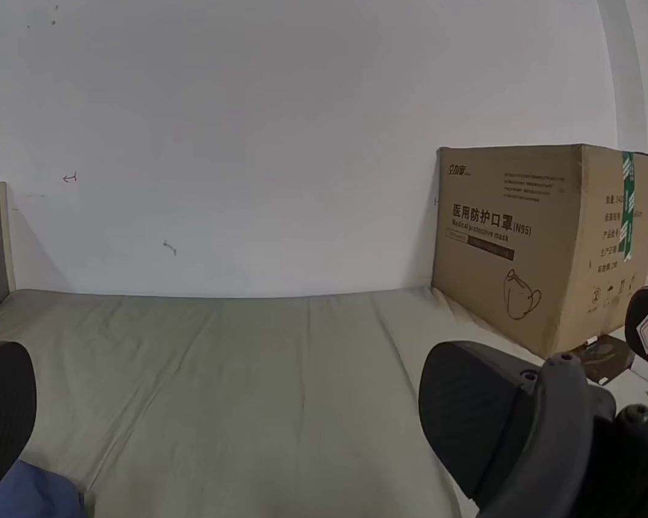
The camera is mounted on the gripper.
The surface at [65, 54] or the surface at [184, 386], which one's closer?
The surface at [184, 386]
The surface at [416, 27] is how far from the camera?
1.047 m
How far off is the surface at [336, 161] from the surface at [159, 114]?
0.580 m
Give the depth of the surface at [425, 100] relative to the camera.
1.126 m
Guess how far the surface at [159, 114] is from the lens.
0.887 m
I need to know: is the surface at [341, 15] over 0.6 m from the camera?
Yes
